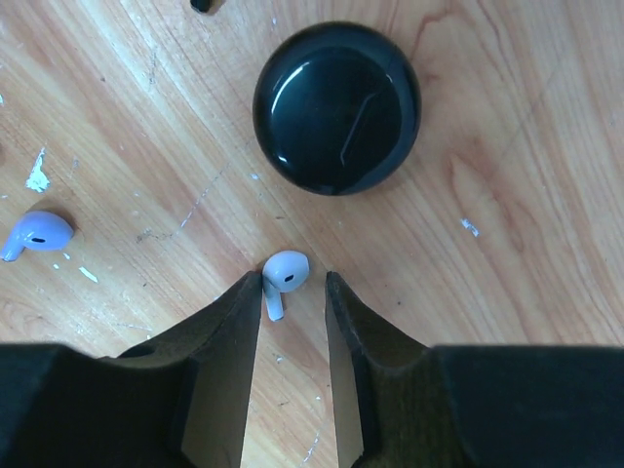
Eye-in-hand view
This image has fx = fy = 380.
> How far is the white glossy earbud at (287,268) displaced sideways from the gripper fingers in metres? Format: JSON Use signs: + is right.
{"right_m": -0.002}
